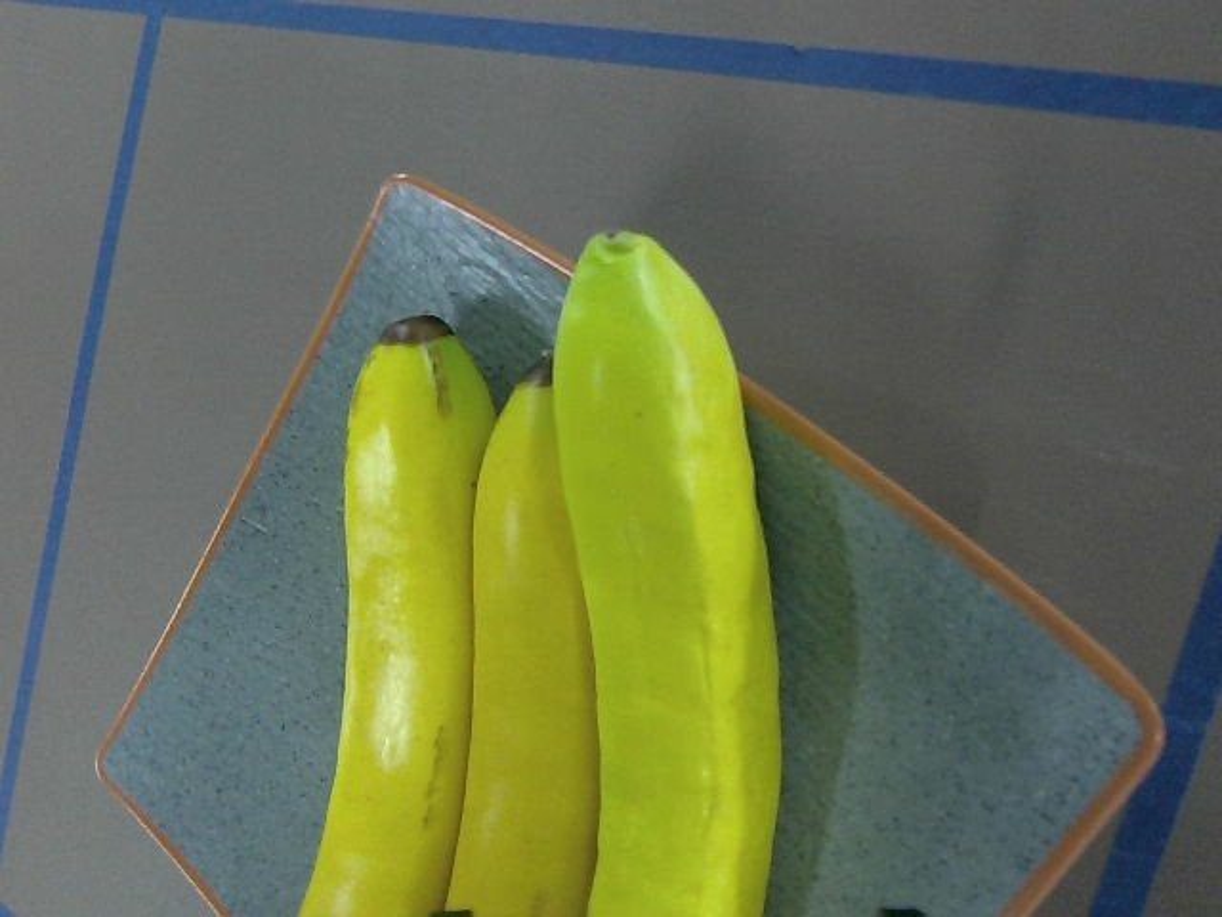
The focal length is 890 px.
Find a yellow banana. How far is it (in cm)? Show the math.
Location: (422, 405)
Edge pixels: (350, 614), (470, 626)
Apparent span = √((470 - 350)² + (626 - 614)²) = 121 px
Actual span ≈ 3.0 cm
Distance from the camera = focal length × actual span / apparent span = 890 × 3.0 / 121 = 22.1 cm
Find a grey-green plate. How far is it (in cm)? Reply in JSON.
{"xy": [969, 736], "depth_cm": 17.4}
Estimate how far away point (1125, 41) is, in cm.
20.9
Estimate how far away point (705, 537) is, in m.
0.175
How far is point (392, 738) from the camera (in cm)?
20.5
